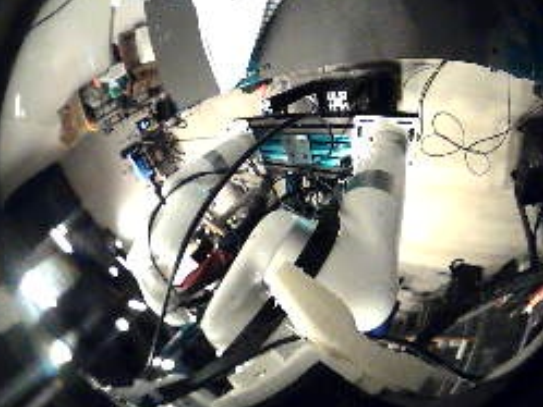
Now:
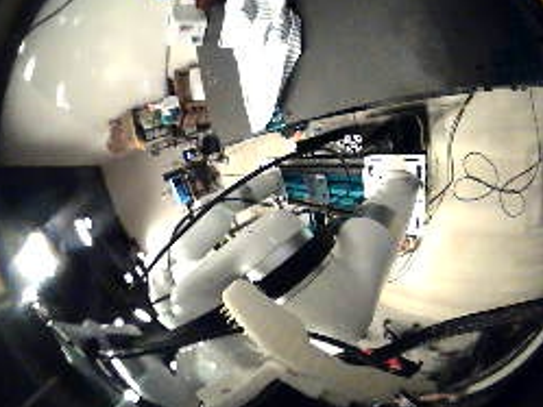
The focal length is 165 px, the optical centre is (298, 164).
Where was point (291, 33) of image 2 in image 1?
out of view
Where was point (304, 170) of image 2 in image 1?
[281, 131]
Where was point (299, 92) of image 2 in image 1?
[283, 41]
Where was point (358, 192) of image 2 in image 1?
[343, 152]
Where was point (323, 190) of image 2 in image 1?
[305, 151]
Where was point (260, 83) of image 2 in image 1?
[230, 31]
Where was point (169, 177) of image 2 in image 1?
[126, 153]
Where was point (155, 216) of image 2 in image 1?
[121, 199]
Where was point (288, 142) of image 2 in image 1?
[251, 98]
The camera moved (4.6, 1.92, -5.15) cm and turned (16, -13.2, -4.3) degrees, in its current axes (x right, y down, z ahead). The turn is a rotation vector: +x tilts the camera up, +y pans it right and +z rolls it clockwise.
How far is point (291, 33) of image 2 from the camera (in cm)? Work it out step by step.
Same point in image 1: out of view, so can't triangulate
Depth by eye ≈ 26.3 cm
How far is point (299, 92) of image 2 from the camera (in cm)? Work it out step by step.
Same point in image 1: (283, 41)
Lens distortion: too large to triangulate
Depth by eye ≈ 34.4 cm
